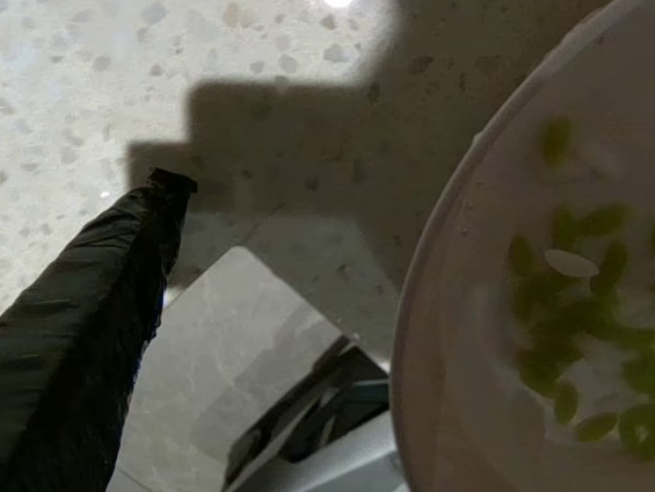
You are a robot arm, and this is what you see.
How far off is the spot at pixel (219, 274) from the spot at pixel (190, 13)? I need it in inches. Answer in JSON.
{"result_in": 2.2}
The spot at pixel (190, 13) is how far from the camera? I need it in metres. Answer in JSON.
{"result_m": 0.146}
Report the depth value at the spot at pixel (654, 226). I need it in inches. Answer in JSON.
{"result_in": 5.5}
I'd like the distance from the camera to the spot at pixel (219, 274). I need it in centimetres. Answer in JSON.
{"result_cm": 17.1}
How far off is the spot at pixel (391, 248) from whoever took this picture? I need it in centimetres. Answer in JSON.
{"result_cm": 16.0}
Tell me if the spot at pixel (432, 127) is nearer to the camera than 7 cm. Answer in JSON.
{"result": false}
